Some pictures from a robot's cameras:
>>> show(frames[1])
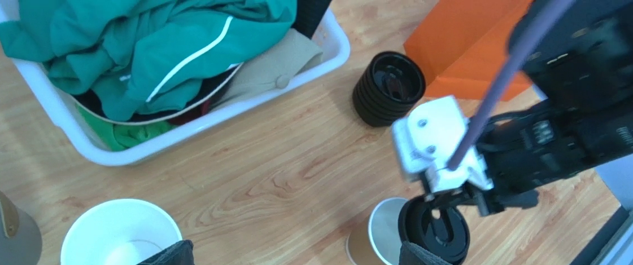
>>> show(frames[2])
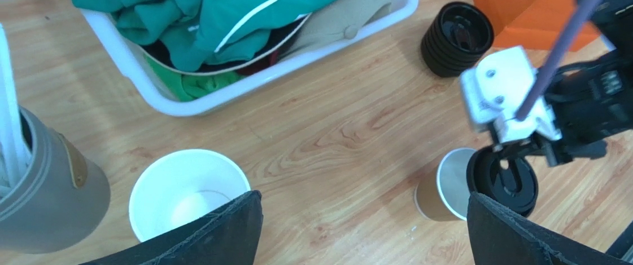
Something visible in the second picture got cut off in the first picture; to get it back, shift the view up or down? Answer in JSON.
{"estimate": "down"}

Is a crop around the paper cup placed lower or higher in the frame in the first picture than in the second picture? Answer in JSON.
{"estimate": "lower"}

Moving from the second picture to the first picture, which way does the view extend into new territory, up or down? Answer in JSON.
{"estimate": "up"}

